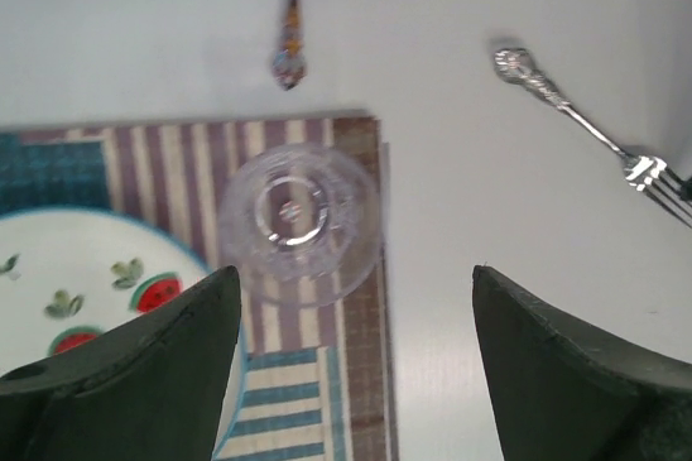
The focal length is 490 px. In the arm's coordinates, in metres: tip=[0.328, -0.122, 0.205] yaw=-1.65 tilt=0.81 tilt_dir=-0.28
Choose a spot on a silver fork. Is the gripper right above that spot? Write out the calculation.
Silver fork: at (645, 172)
Where the gripper would land: (301, 221)
Error right in the picture ≈ 0.273 m
Error up in the picture ≈ 0.033 m
Picture right, in the arm's axes = (cos(yaw), sin(yaw)) = (cos(-1.65), sin(-1.65)) = (-0.079, -0.997)
Picture up, in the arm's axes = (-sin(yaw), cos(yaw)) = (0.997, -0.079)
Move = error right · picture right + error up · picture up = 0.273 · (-0.079, -0.997) + 0.033 · (0.997, -0.079) = (0.011, -0.275) m
Target = tip + move = (0.328, -0.122) + (0.011, -0.275) = (0.339, -0.397) m
Length of the move = √(0.011² + (-0.275)²) = 0.275 m
Lined up (within 0.02 m)? 0.275 ≥ 0.02, so no
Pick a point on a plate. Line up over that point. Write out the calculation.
Plate: at (51, 278)
Where the gripper would land: (301, 221)
Error right in the picture ≈ -0.155 m
Error up in the picture ≈ -0.030 m
Picture right, in the arm's axes = (cos(yaw), sin(yaw)) = (cos(-1.65), sin(-1.65)) = (-0.079, -0.997)
Picture up, in the arm's axes = (-sin(yaw), cos(yaw)) = (0.997, -0.079)
Move = error right · picture right + error up · picture up = -0.155 · (-0.079, -0.997) + (-0.030) · (0.997, -0.079) = (-0.018, 0.157) m
Target = tip + move = (0.328, -0.122) + (-0.018, 0.157) = (0.310, 0.035) m
Length of the move = √((-0.018)² + 0.157²) = 0.158 m
Already lined up (within 0.02 m)? 0.158 ≥ 0.02, so no
